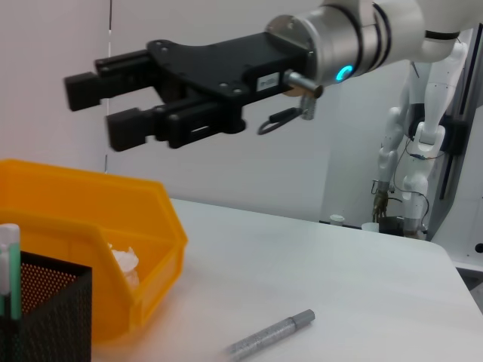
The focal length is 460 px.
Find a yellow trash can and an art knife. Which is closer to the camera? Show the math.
Yellow trash can: pixel (90, 225), depth ≈ 36.2 cm
Art knife: pixel (272, 335), depth ≈ 42.9 cm
Depths: 36.2 < 42.9
Closer to the camera: yellow trash can
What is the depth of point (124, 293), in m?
0.37
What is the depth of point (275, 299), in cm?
51.7
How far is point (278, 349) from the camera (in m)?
0.43
